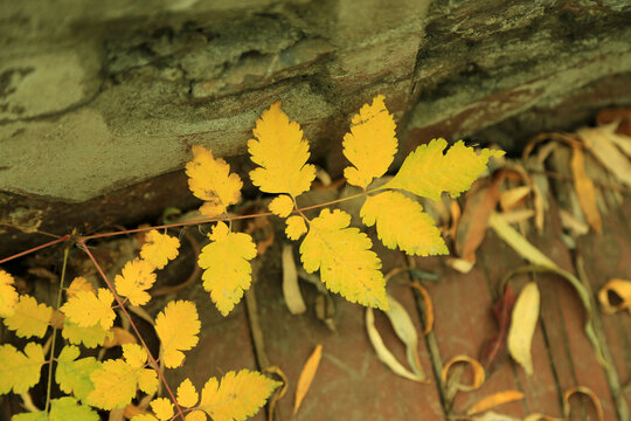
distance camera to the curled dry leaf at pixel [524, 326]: 45.7cm
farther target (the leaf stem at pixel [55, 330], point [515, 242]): point [515, 242]
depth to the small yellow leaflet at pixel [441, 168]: 36.0cm
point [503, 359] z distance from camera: 45.3cm
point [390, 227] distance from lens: 36.5cm
